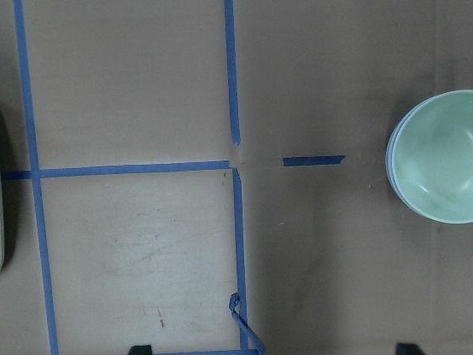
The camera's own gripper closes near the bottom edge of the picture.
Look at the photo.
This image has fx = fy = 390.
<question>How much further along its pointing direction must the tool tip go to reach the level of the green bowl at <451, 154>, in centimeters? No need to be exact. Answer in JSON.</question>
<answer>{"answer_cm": 31}</answer>
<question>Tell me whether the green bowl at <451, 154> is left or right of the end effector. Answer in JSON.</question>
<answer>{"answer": "right"}</answer>
